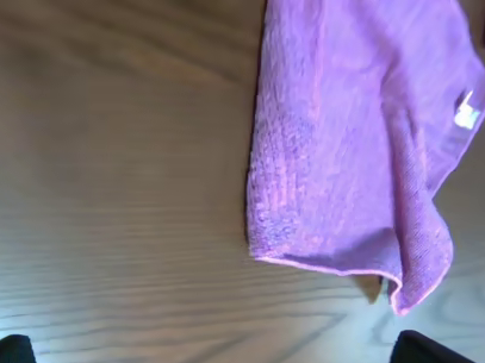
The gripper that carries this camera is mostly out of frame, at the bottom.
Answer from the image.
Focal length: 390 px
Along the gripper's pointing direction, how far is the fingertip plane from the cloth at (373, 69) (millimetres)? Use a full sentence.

Projected onto the approach axis, the distance from the fingertips to the cloth at (373, 69) comes to 253 mm.

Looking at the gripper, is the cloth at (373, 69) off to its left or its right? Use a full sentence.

To bring the tool in line with the cloth at (373, 69), nudge it right.

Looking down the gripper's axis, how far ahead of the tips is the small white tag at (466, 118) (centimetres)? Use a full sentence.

The forward distance from the fingertips along the gripper's pointing direction to the small white tag at (466, 118) is 29.5 cm.

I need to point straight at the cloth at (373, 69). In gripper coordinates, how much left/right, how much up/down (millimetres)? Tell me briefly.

It's 132 mm to the right and 42 mm up.

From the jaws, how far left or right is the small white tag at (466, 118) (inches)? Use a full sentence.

The horizontal offset in the image from the tool tip to the small white tag at (466, 118) is 9.7 in to the right.

